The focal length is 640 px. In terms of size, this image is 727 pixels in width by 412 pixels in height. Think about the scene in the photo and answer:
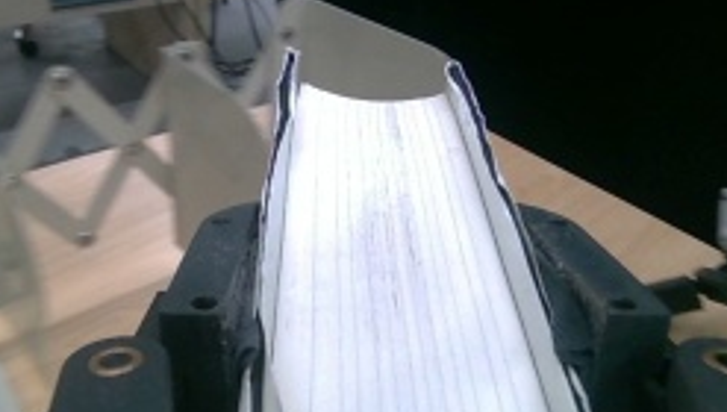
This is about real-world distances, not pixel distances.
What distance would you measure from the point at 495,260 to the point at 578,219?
47.8 centimetres

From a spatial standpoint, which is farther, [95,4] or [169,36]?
[169,36]

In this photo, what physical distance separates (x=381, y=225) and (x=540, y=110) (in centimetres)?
134.1

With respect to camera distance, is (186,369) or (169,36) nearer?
(186,369)

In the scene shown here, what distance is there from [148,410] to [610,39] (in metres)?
1.275

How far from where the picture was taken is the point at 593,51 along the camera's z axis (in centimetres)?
123.7

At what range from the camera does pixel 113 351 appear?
0.222 feet

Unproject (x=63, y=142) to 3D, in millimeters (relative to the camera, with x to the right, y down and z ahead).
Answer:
(-763, -161, 1563)

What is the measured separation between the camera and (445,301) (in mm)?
91

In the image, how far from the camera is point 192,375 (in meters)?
0.072

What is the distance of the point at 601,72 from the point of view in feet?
4.043

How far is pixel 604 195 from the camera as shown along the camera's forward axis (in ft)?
1.934

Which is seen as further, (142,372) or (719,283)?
(719,283)

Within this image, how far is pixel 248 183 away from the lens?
0.319m

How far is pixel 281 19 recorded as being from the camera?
37.8 cm

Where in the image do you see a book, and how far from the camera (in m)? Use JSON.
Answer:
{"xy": [413, 307], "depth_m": 0.090}

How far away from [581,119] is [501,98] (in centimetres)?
21.6

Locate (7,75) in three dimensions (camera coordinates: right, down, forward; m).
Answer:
(-1.091, -0.403, 1.871)
